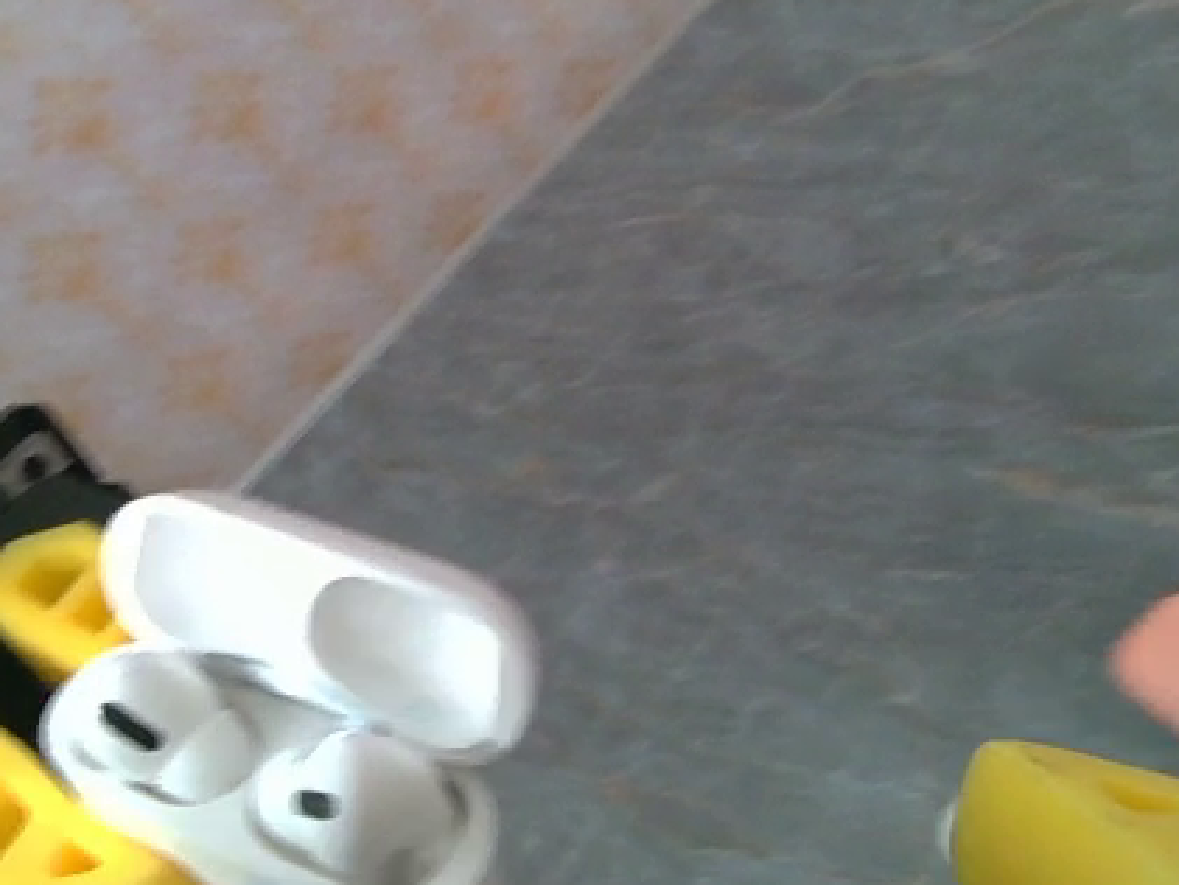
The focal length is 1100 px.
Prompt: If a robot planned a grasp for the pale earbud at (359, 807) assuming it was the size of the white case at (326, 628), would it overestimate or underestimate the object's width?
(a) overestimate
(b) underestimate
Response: (a) overestimate

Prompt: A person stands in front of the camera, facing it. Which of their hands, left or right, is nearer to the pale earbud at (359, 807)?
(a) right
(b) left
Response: (a) right

